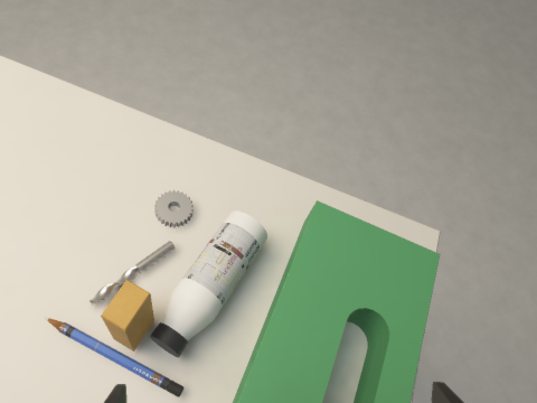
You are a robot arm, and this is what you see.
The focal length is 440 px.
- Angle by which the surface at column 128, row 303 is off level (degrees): 0
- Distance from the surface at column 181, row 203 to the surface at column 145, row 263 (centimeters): 7.2
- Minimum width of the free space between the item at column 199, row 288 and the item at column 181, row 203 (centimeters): 3.4
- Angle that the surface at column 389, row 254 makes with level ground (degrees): 0
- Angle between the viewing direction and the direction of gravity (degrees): 31
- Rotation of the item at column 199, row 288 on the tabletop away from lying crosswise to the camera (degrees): 60
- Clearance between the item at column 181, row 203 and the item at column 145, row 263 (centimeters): 1.7
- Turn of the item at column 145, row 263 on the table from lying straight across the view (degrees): 43
